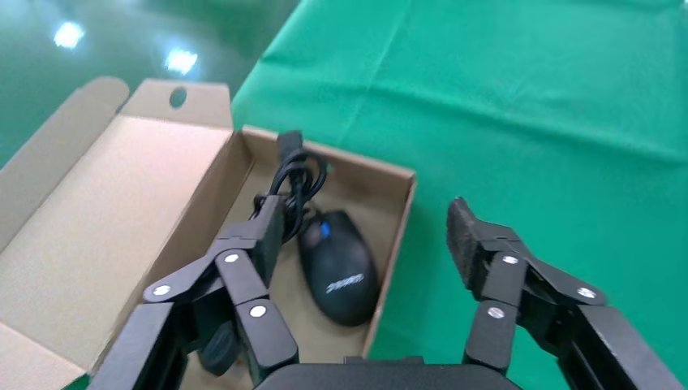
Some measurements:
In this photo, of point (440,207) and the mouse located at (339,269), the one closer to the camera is the mouse located at (339,269).
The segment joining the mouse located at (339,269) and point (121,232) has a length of 18.9 cm.
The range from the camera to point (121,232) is 30.0 cm.
